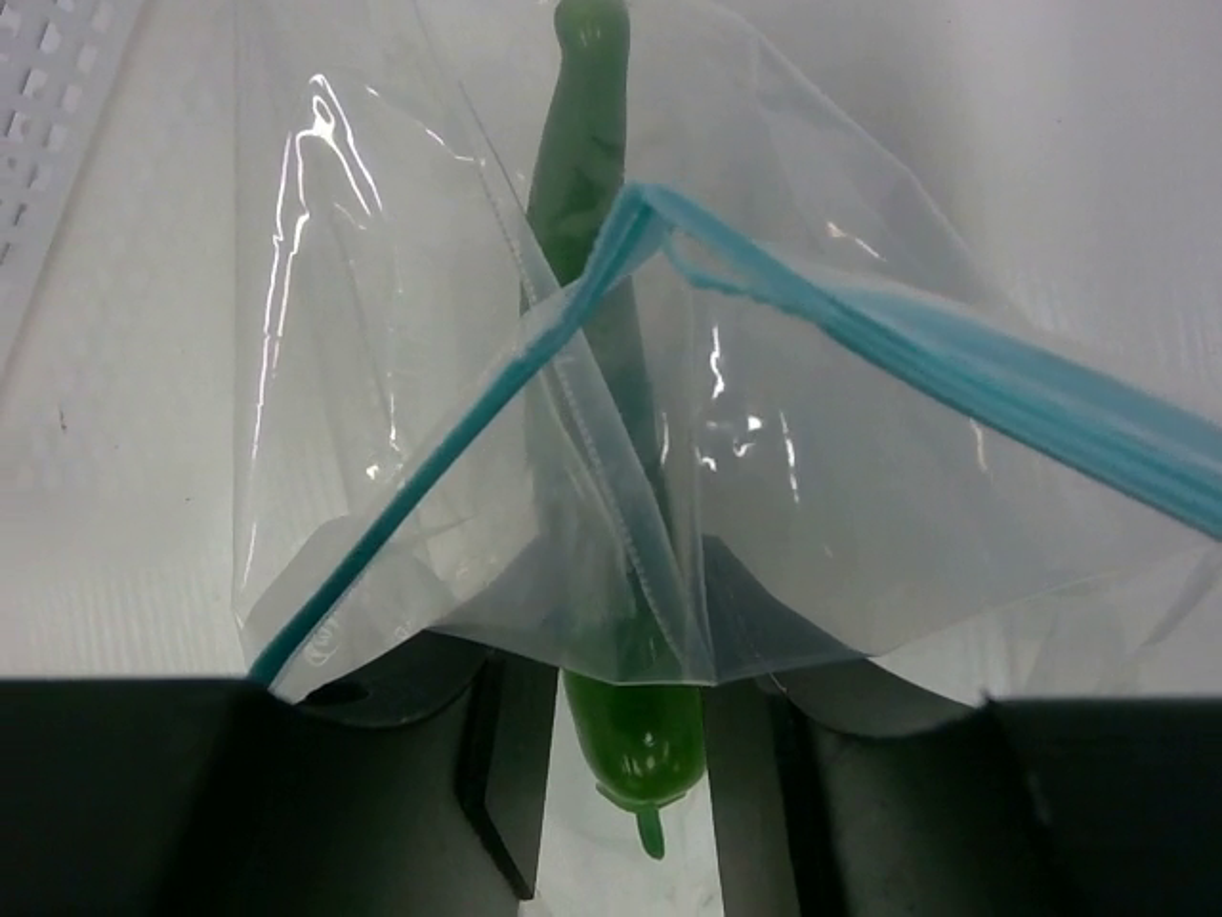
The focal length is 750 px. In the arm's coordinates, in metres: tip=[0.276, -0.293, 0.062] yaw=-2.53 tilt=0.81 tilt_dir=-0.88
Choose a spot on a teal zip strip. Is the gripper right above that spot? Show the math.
Teal zip strip: pixel (1127, 438)
Going straight down, the gripper lands at: (625, 555)
Offset right in the picture ≈ 0.115 m
Offset up in the picture ≈ 0.022 m
Picture right, in the arm's axes = (cos(yaw), sin(yaw)) = (cos(-2.53), sin(-2.53)) = (-0.819, -0.574)
Picture up, in the arm's axes = (-sin(yaw), cos(yaw)) = (0.574, -0.819)
Move = offset right × picture right + offset up × picture up = 0.115 × (-0.819, -0.574) + 0.022 × (0.574, -0.819) = (-0.082, -0.084) m
New position = tip + move = (0.276, -0.293) + (-0.082, -0.084) = (0.194, -0.377) m
Distance to move = √((-0.082)² + (-0.084)²) = 0.117 m
Lined up (within 0.02 m)? 0.117 ≥ 0.02, so no
